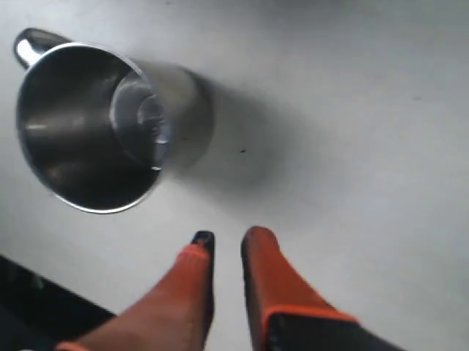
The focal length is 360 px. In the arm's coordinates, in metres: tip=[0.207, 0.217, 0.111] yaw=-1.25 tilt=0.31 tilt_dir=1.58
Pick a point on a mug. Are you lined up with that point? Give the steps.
Mug: pixel (95, 127)
Spot straight below the gripper: (285, 163)
Offset right in the image ≈ -0.119 m
Offset up in the image ≈ 0.020 m
Image right, in the arm's axes = (cos(yaw), sin(yaw)) = (cos(-1.25), sin(-1.25)) = (0.315, -0.949)
Image up, in the arm's axes = (-sin(yaw), cos(yaw)) = (0.949, 0.315)
Move = offset right * image right + offset up * image up = -0.119 * (0.315, -0.949) + 0.020 * (0.949, 0.315) = (-0.019, 0.119) m
Goal = tip + move = (0.207, 0.217) + (-0.019, 0.119) = (0.188, 0.336) m
Length of the move = sqrt((-0.019)^2 + 0.119^2) = 0.121 m
Lined up (within 0.02 m)? 0.121 >= 0.02, so no
